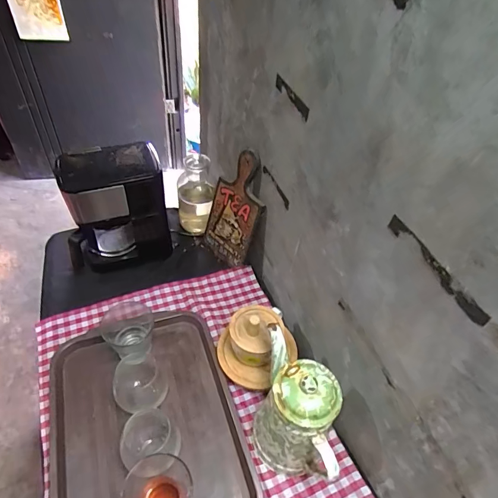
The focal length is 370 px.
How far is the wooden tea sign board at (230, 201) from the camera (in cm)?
83.1
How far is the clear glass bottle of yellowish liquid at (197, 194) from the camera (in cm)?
91.2
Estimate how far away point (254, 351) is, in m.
0.63
